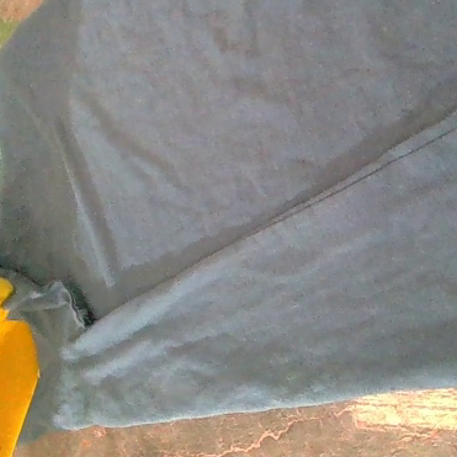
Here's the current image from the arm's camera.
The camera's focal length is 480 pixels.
In the photo, the cloth at (324, 132) is found to the right of the gripper.
Depth-wise, along the approach, the cloth at (324, 132) lies in front of the fingers by 16.9 cm.
